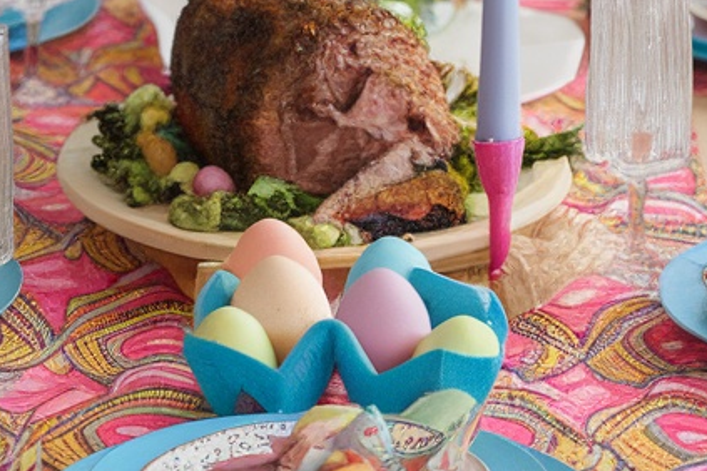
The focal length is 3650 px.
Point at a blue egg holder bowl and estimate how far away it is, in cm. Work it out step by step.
Location: (343, 358)
Endpoints: (189, 369), (505, 343)
Apparent span = sqrt((505 - 189)**2 + (369 - 343)**2) = 317 px
Actual span ~ 16.5 cm
Depth = focal length * actual span / apparent span = 3650 * 16.5 / 317 = 190.0 cm
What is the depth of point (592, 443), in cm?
192.7
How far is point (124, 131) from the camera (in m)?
2.261
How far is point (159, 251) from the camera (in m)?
2.166
